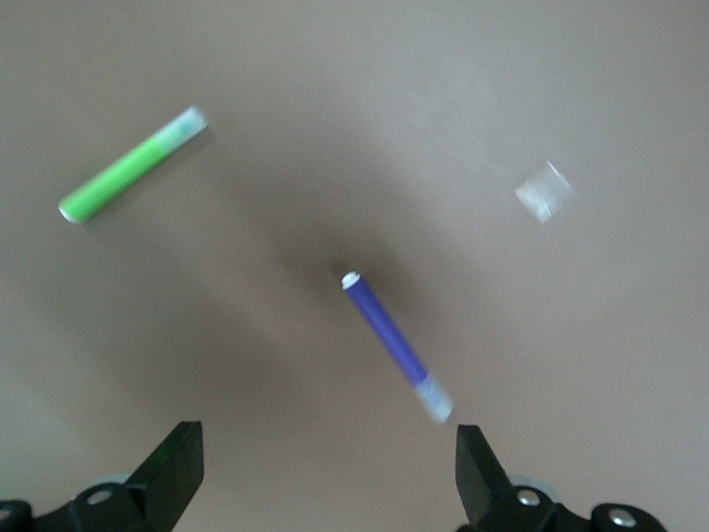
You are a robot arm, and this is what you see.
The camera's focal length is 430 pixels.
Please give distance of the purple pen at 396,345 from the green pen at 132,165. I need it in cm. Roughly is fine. Approximately 23cm.
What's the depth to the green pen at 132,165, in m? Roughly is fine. The green pen at 132,165 sits about 0.31m away.
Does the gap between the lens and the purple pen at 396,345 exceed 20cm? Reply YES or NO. YES
